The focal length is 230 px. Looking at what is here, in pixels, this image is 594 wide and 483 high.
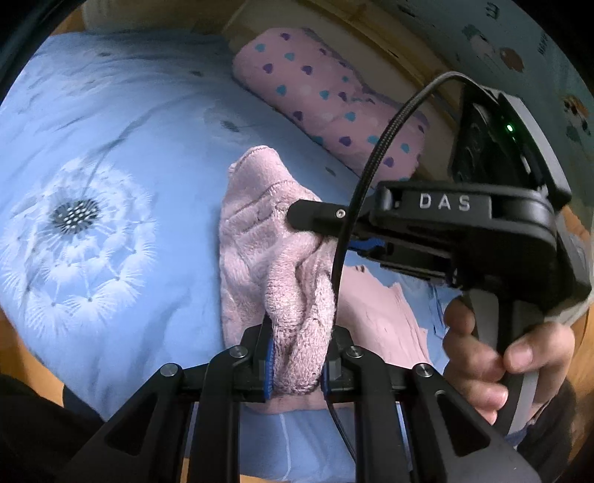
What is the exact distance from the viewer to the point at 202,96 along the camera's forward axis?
1.466 feet

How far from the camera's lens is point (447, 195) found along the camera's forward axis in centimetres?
6.4

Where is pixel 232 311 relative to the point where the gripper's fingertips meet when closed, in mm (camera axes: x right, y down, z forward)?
(-49, 13, 37)

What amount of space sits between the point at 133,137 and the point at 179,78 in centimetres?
38.5

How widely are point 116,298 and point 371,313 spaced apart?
336 mm

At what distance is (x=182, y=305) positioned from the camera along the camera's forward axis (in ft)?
0.563

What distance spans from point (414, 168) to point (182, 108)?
2.663 ft

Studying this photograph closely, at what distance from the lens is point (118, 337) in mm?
117

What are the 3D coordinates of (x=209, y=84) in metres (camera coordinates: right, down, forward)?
(-0.269, -0.517, 0.537)

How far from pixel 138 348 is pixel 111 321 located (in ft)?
0.094

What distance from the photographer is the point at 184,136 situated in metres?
0.312

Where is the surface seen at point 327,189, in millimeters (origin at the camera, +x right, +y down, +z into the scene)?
(78, -152, 556)

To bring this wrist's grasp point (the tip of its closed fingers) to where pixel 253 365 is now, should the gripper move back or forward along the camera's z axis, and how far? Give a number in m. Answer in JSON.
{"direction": "back", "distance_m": 0.054}

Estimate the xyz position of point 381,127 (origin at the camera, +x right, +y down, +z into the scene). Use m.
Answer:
(0.315, -0.451, 0.712)

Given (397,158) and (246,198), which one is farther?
(397,158)

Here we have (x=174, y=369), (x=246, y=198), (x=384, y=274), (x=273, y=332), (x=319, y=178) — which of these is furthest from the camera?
(x=319, y=178)

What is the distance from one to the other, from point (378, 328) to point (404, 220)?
11.55 inches

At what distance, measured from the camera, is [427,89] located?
0.069 m

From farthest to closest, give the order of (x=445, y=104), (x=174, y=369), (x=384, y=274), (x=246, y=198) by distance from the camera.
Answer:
(x=445, y=104), (x=384, y=274), (x=246, y=198), (x=174, y=369)

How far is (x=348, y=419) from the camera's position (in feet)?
0.637

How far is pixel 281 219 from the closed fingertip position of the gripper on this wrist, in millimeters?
56

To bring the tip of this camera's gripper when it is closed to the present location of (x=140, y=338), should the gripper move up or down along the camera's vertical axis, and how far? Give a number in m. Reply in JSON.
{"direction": "down", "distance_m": 0.030}

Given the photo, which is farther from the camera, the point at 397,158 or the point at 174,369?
the point at 397,158

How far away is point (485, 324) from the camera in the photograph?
77mm

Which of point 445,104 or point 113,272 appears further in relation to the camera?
point 445,104

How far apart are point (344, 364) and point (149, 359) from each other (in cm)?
13.7

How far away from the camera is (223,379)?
0.212ft
